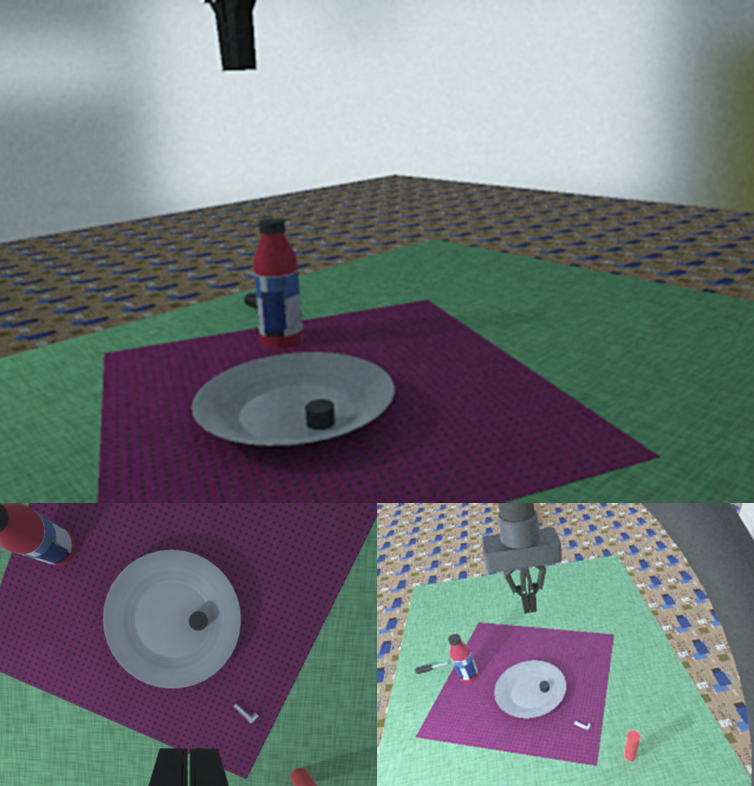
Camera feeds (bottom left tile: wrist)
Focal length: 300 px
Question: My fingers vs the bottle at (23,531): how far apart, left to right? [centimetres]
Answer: Left 17.0 centimetres.

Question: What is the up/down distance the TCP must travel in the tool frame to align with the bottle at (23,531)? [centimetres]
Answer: Up 13.8 centimetres.

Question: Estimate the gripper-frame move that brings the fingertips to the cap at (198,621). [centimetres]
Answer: Right 1.2 centimetres; up 4.0 centimetres; forward 29.5 centimetres.

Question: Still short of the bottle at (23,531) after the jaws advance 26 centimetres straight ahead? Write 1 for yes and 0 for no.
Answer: 0

